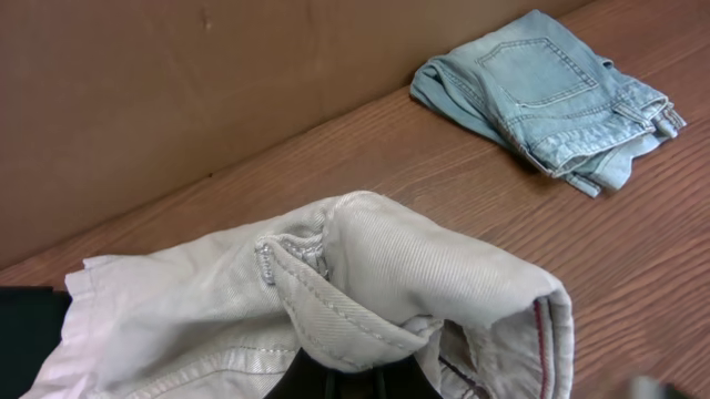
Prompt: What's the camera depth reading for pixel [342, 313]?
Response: 75 mm

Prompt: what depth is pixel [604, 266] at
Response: 402 mm

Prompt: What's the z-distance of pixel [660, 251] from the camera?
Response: 405 mm

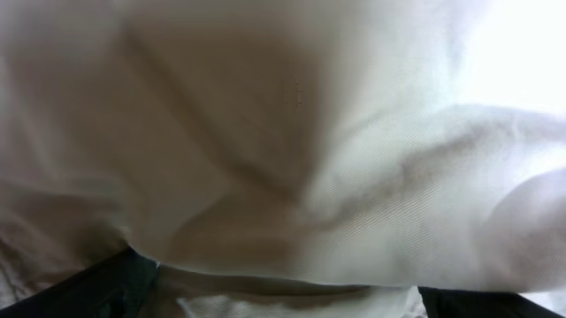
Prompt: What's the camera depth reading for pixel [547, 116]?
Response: 80 mm

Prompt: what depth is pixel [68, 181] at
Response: 82 mm

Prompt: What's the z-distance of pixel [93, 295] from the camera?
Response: 69 mm

